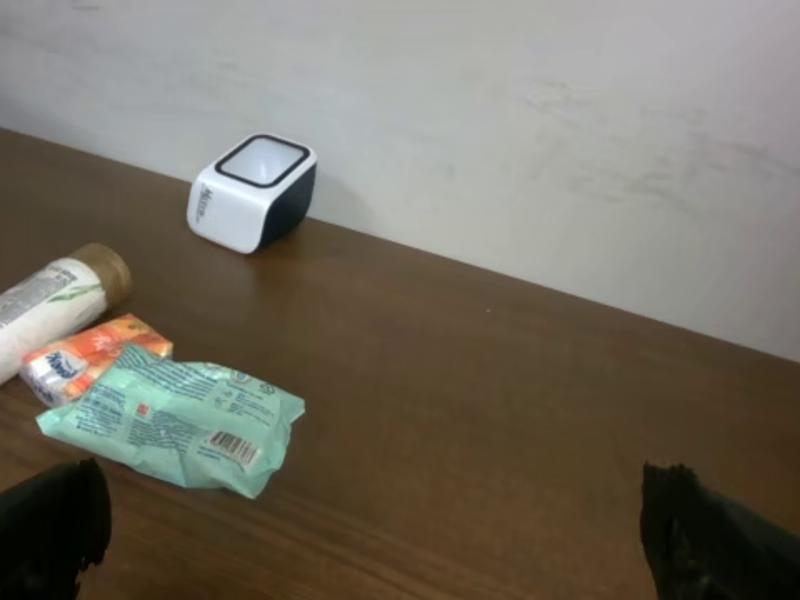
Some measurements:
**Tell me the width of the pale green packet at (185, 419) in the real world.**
6.3 cm

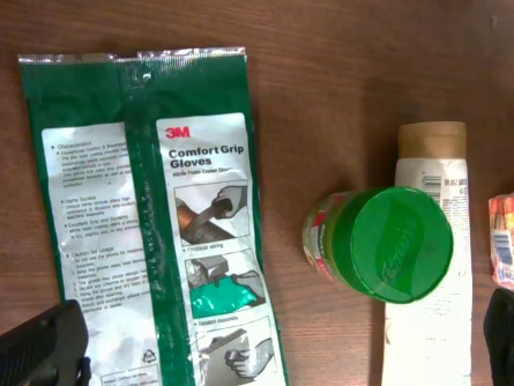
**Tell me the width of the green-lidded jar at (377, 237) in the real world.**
5.9 cm

